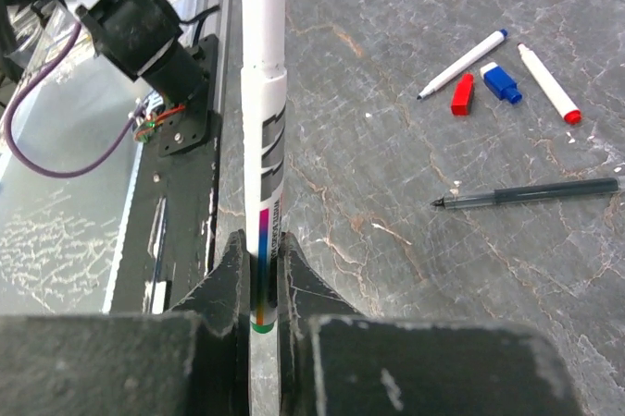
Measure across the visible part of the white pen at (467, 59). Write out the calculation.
Actual size ≈ 8.5 cm
Edge pixels: (417, 98), (505, 31)
Apparent size = sqrt((505 - 417)^2 + (98 - 31)^2) = 111 px
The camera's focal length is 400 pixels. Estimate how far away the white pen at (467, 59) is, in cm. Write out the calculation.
Distance = focal length * actual size / apparent size = 400 * 8.5 / 111 = 30.6 cm
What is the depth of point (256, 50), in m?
0.079
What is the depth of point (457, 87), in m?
0.311
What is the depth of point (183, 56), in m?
0.467
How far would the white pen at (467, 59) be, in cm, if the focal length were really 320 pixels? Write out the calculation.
Distance = focal length * actual size / apparent size = 320 * 8.5 / 111 = 24.5 cm
